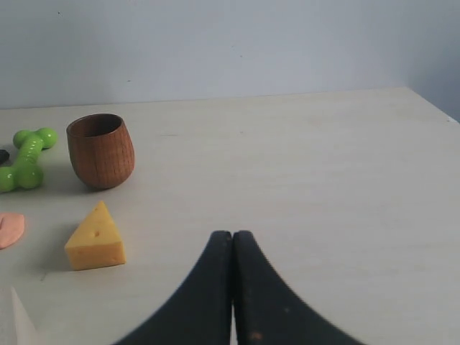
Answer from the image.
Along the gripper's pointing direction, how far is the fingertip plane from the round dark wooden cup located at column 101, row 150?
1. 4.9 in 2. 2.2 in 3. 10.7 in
3. 10.7 in
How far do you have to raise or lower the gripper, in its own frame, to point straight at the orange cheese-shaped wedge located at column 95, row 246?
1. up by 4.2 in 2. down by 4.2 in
2. down by 4.2 in
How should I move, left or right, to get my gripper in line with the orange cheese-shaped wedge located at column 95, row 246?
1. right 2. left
2. left
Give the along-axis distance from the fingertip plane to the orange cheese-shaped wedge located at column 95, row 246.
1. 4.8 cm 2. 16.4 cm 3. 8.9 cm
2. 16.4 cm
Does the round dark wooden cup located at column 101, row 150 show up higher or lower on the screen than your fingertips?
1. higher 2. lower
1. higher
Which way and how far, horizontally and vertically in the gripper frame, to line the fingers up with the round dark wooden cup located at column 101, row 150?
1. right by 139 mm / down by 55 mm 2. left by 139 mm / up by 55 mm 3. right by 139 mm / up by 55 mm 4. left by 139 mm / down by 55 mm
4. left by 139 mm / down by 55 mm
